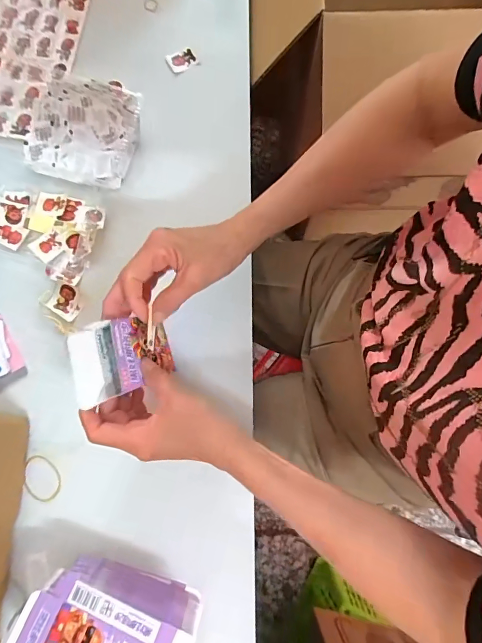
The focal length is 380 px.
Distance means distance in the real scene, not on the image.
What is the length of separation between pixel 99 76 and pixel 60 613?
0.624 m

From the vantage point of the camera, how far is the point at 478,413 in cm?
24.0

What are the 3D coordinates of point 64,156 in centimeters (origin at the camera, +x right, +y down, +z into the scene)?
(-22.0, -20.5, 47.7)

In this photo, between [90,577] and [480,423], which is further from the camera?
[90,577]

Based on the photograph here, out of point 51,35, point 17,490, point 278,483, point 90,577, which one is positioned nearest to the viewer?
point 278,483

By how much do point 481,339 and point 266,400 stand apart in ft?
1.083

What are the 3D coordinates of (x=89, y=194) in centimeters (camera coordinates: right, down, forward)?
(-18.6, -15.6, 46.9)

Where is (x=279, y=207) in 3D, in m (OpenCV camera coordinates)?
(0.035, -0.106, 0.353)

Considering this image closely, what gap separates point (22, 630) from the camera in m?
0.333

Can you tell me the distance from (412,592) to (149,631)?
0.739ft

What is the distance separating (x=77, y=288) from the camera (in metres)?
0.444

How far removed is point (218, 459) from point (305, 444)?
8.30 inches

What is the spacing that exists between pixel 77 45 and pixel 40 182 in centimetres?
21.2

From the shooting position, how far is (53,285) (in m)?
0.449

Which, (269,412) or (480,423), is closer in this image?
(480,423)

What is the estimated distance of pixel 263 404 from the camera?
0.545m

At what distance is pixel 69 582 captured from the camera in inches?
14.07

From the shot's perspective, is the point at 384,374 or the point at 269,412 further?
the point at 269,412

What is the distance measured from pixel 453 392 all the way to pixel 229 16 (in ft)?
1.966

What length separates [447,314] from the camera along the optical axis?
0.942 ft

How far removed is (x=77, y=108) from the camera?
0.464 m

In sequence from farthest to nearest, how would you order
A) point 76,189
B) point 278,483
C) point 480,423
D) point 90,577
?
point 76,189, point 90,577, point 278,483, point 480,423

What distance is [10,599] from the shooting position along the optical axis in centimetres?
39.0
